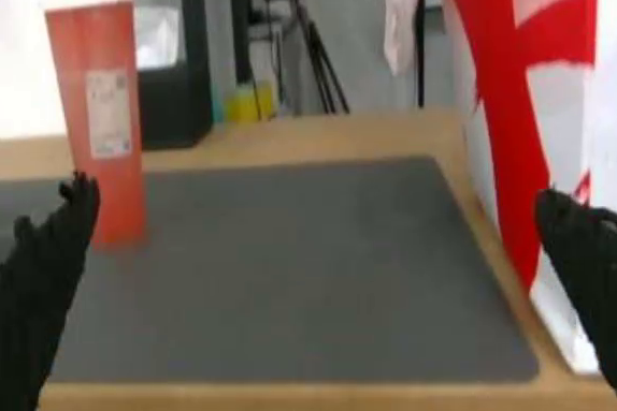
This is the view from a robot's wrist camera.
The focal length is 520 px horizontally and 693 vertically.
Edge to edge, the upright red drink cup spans 63 mm.
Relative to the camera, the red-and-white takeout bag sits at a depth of 264 mm.
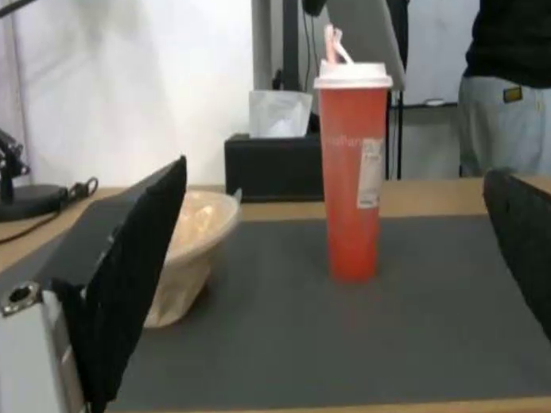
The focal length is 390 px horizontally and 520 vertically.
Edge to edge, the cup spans 70 mm.
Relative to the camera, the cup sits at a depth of 427 mm.
